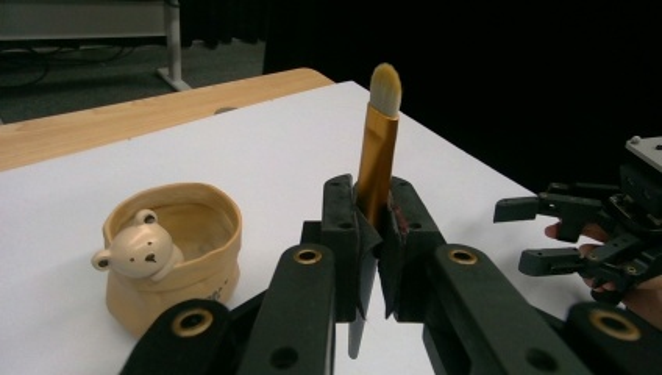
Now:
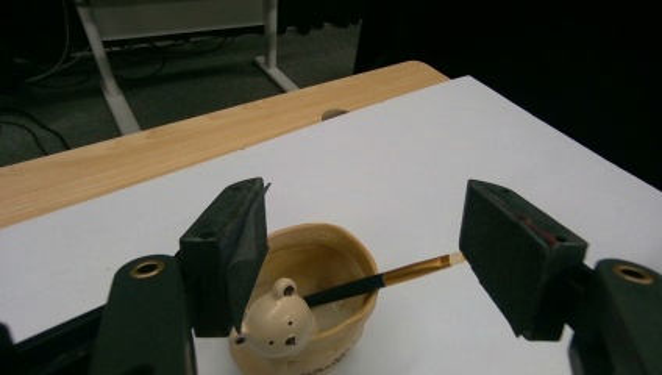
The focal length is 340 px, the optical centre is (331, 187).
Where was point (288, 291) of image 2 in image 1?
[148, 219]
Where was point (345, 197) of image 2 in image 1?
[232, 179]
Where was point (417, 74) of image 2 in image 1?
[308, 79]
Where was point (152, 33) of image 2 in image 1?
[28, 36]
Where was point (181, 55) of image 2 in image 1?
[69, 64]
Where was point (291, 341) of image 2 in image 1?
[150, 258]
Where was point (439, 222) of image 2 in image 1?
[317, 196]
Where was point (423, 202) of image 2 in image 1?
[305, 181]
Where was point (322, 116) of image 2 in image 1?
[214, 112]
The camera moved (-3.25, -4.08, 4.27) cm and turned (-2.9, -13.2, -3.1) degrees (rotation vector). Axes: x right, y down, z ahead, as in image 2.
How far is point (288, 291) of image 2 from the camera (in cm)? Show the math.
Same point in image 1: (148, 219)
Lens distortion: small
Corrected for the turn = (148, 219) rotated by (2.9, 13.2, 3.1) degrees = (239, 193)
Parallax in y = 193 - 291 = -98 px
Pixels from centre = 193 - 187 = 6 px
Depth = (focal length * move down - pixels from centre * move ahead) / parallax = (340 * (-4.08) - 6 * 4.27) / (-98) = (-1387.2 - 25.62) / (-98) = -1412.82 / (-98) = 14.4 cm
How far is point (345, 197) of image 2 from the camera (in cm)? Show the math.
Same point in image 1: (232, 179)
Lens distortion: small
Corrected for the turn = (232, 179) rotated by (2.9, 13.2, 3.1) degrees = (314, 159)
Parallax in y = 159 - 197 = -38 px
Pixels from centre = 159 - 187 = -28 px
Depth = (focal length * move down - pixels from centre * move ahead) / parallax = (340 * (-4.08) - (-28) * 4.27) / (-38) = (-1387.2 - (-119.56)) / (-38) = -1267.64 / (-38) = 33.4 cm
